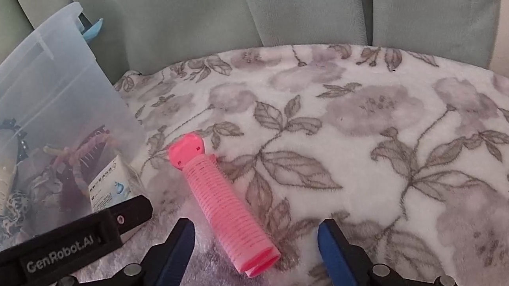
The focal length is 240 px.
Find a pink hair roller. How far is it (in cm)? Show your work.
Pixel: (226, 207)
Edges: (204, 216), (237, 194)
Size in the image = sqrt((237 - 204)**2 + (216 - 194)**2) = 40 px
Physical size ~ 2.2 cm
Depth = focal length * physical size / size in the image = 240 * 2.2 / 40 = 13.2 cm
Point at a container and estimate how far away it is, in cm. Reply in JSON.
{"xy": [53, 101], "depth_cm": 14.7}
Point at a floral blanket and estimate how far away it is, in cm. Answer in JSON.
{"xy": [387, 137], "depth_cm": 14.3}
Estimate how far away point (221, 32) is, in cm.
26.3
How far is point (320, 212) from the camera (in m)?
0.130
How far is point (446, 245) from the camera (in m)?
0.088
